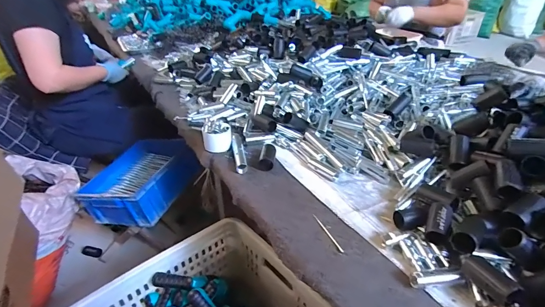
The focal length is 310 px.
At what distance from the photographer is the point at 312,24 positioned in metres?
1.217

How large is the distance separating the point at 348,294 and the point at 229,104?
0.603 metres

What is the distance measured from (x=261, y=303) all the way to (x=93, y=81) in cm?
97.7

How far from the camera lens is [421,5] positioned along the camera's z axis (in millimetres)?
1707

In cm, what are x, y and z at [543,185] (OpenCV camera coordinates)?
(41.0, 4.8, 46.7)

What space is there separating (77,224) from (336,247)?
1.195m

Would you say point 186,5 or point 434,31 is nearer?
point 186,5

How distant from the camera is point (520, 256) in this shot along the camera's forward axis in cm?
42.4

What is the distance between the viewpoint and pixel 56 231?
0.992 meters

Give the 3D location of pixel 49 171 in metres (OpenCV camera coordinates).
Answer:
(-0.858, 0.069, 1.185)

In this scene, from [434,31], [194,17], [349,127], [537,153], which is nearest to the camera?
[537,153]

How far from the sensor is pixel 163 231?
4.165ft

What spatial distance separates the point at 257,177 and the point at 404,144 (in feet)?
1.009

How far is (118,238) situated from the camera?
47.12 inches

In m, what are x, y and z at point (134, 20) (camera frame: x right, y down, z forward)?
(-0.681, -0.659, 1.523)

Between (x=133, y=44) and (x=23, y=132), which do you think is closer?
(x=23, y=132)

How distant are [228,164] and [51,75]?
2.457 ft

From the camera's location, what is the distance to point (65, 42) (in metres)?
1.002

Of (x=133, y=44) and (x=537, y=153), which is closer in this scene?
(x=537, y=153)

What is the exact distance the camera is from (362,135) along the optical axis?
28.77 inches

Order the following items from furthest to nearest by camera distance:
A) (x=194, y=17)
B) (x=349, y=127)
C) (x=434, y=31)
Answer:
(x=434, y=31), (x=194, y=17), (x=349, y=127)

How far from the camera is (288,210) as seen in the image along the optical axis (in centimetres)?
56.2

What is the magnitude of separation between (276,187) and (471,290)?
1.143ft
